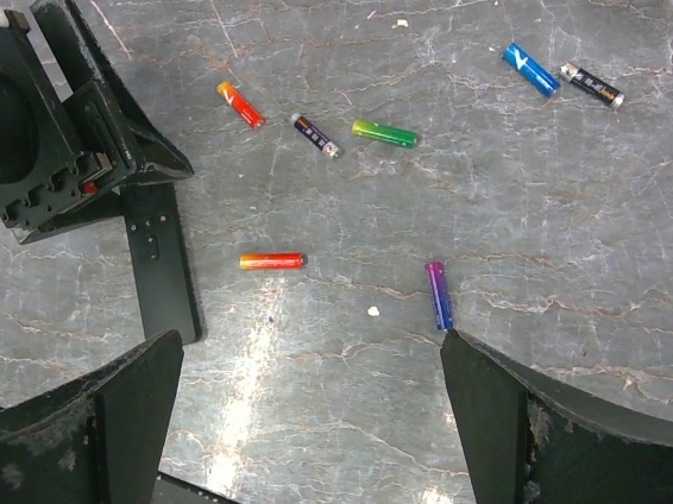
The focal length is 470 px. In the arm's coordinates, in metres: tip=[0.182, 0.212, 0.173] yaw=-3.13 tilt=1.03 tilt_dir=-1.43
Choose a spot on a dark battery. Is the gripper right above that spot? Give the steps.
Dark battery: at (612, 98)
Going straight down, the gripper lands at: (364, 344)
Offset right in the picture ≈ 0.159 m
Offset up in the picture ≈ 0.148 m
Picture right, in the arm's axes = (cos(yaw), sin(yaw)) = (cos(-3.13), sin(-3.13)) = (-1.000, -0.012)
Picture up, in the arm's axes = (-sin(yaw), cos(yaw)) = (0.012, -1.000)
Move = offset right × picture right + offset up × picture up = 0.159 × (-1.000, -0.012) + 0.148 × (0.012, -1.000) = (-0.157, -0.150) m
Goal = tip + move = (0.182, 0.212) + (-0.157, -0.150) = (0.025, 0.062) m
Length of the move = √((-0.157)² + (-0.150)²) = 0.217 m
Lined up (within 0.02 m)? 0.217 ≥ 0.02, so no
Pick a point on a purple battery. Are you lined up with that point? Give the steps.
Purple battery: at (433, 270)
Going straight down, the gripper lands at: (364, 344)
Offset right in the picture ≈ 0.046 m
Offset up in the picture ≈ 0.046 m
Picture right, in the arm's axes = (cos(yaw), sin(yaw)) = (cos(-3.13), sin(-3.13)) = (-1.000, -0.012)
Picture up, in the arm's axes = (-sin(yaw), cos(yaw)) = (0.012, -1.000)
Move = offset right × picture right + offset up × picture up = 0.046 × (-1.000, -0.012) + 0.046 × (0.012, -1.000) = (-0.045, -0.047) m
Goal = tip + move = (0.182, 0.212) + (-0.045, -0.047) = (0.137, 0.165) m
Length of the move = √((-0.045)² + (-0.047)²) = 0.065 m
Lined up (within 0.02 m)? 0.065 ≥ 0.02, so no
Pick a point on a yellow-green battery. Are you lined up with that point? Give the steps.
Yellow-green battery: at (364, 130)
Going straight down, the gripper lands at: (364, 344)
Offset right in the picture ≈ 0.005 m
Offset up in the picture ≈ 0.143 m
Picture right, in the arm's axes = (cos(yaw), sin(yaw)) = (cos(-3.13), sin(-3.13)) = (-1.000, -0.012)
Picture up, in the arm's axes = (-sin(yaw), cos(yaw)) = (0.012, -1.000)
Move = offset right × picture right + offset up × picture up = 0.005 × (-1.000, -0.012) + 0.143 × (0.012, -1.000) = (-0.003, -0.143) m
Goal = tip + move = (0.182, 0.212) + (-0.003, -0.143) = (0.179, 0.069) m
Length of the move = √((-0.003)² + (-0.143)²) = 0.143 m
Lined up (within 0.02 m)? 0.143 ≥ 0.02, so no
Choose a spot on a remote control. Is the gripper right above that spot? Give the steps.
Remote control: at (150, 210)
Going straight down, the gripper lands at: (364, 344)
Offset right in the picture ≈ -0.149 m
Offset up in the picture ≈ 0.097 m
Picture right, in the arm's axes = (cos(yaw), sin(yaw)) = (cos(-3.13), sin(-3.13)) = (-1.000, -0.012)
Picture up, in the arm's axes = (-sin(yaw), cos(yaw)) = (0.012, -1.000)
Move = offset right × picture right + offset up × picture up = -0.149 × (-1.000, -0.012) + 0.097 × (0.012, -1.000) = (0.150, -0.095) m
Goal = tip + move = (0.182, 0.212) + (0.150, -0.095) = (0.332, 0.117) m
Length of the move = √(0.150² + (-0.095)²) = 0.178 m
Lined up (within 0.02 m)? 0.178 ≥ 0.02, so no
